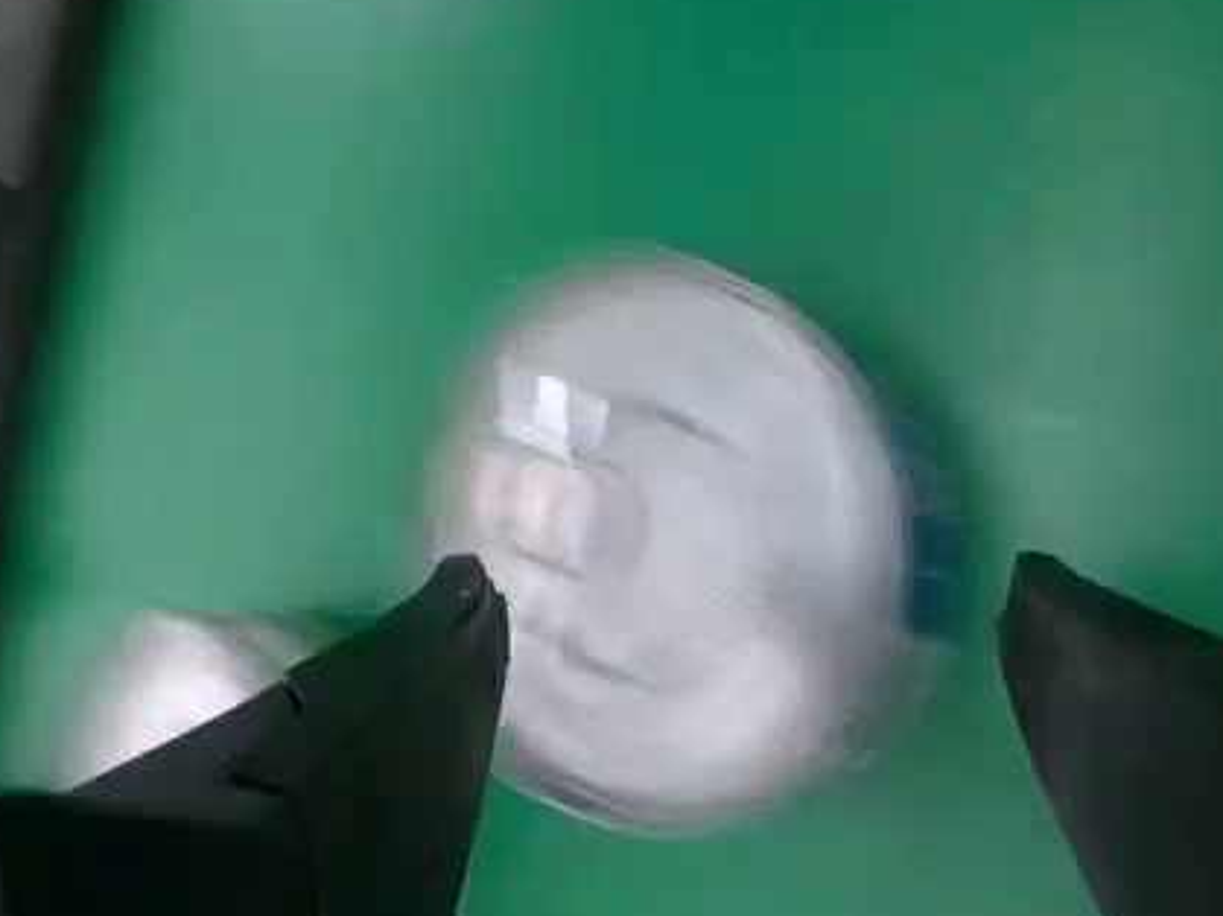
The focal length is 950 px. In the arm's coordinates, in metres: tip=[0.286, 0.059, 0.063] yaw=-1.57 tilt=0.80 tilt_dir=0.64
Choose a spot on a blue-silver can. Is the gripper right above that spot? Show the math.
Blue-silver can: at (672, 579)
Spot straight below the gripper: (854, 625)
Gap right in the image ≈ -0.028 m
Gap up in the image ≈ 0.008 m
Image right, in the arm's axes = (cos(yaw), sin(yaw)) = (cos(-1.57), sin(-1.57)) = (0.001, -1.000)
Image up, in the arm's axes = (-sin(yaw), cos(yaw)) = (1.000, 0.001)
Move = gap right × image right + gap up × image up = -0.028 × (0.001, -1.000) + 0.008 × (1.000, 0.001) = (0.008, 0.028) m
Goal = tip + move = (0.286, 0.059) + (0.008, 0.028) = (0.294, 0.087) m
Length of the move = √(0.008² + 0.028²) = 0.029 m
Lined up (within 0.02 m)? 0.029 ≥ 0.02, so no
